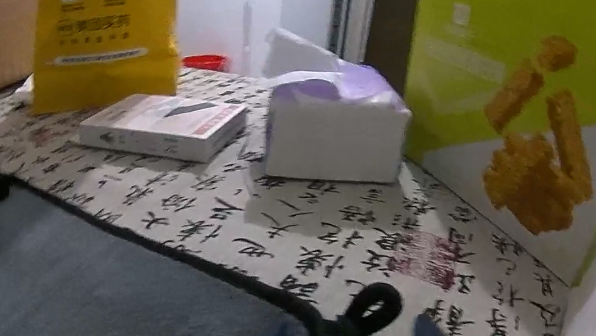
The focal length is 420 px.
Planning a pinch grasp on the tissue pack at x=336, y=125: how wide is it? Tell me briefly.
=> About 0.096 m across.
